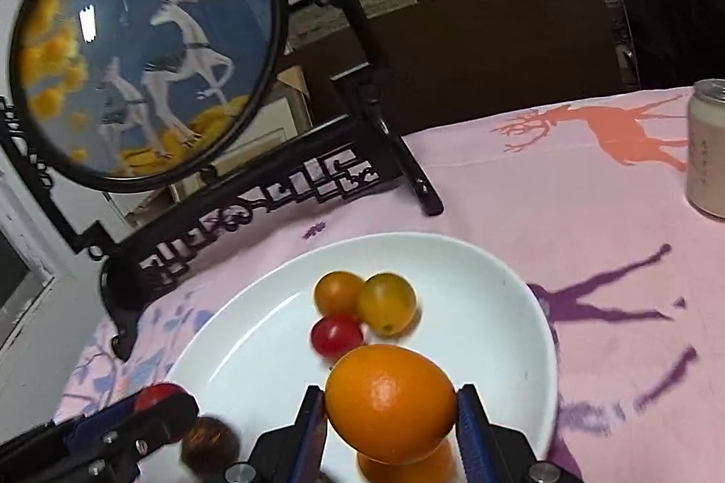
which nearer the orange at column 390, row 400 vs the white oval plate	orange
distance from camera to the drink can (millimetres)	201
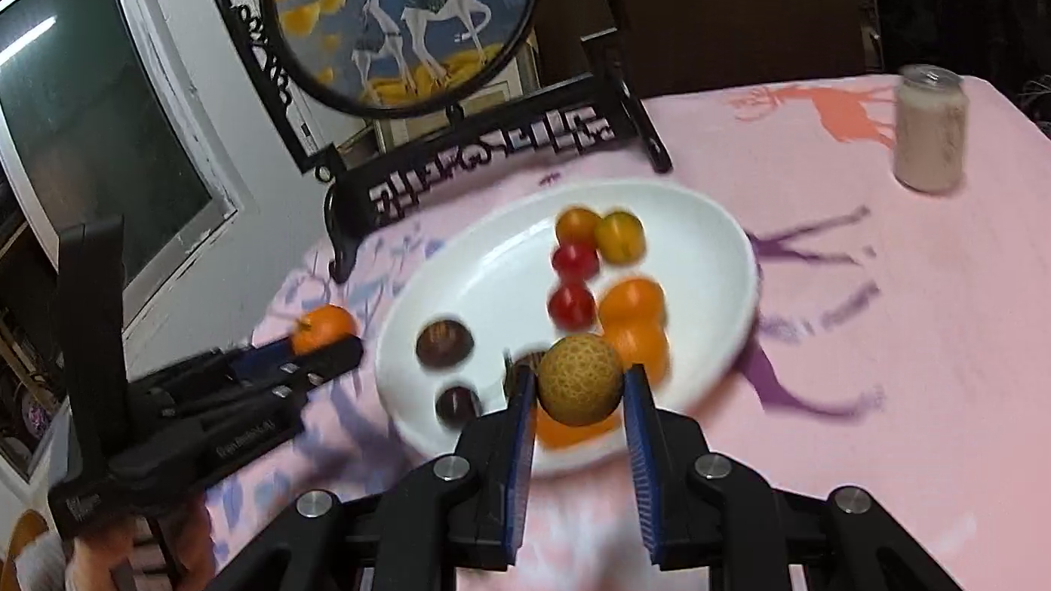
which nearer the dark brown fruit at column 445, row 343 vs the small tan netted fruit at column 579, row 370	small tan netted fruit
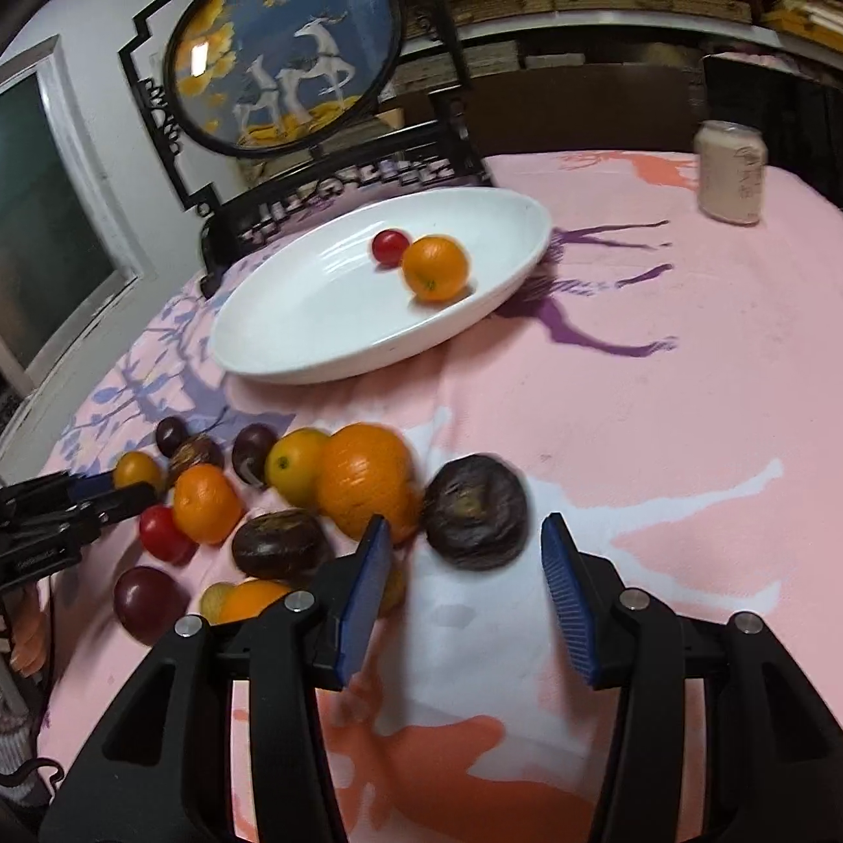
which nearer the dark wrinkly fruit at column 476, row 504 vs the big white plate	dark wrinkly fruit
